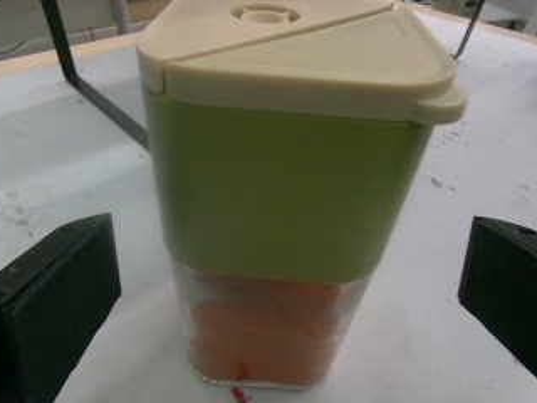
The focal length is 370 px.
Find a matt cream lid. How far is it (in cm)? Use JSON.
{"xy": [338, 57], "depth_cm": 6.5}
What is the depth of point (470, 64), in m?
0.41
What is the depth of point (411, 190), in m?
0.24
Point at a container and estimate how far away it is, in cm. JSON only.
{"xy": [301, 93], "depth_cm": 5.9}
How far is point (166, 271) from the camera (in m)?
0.18
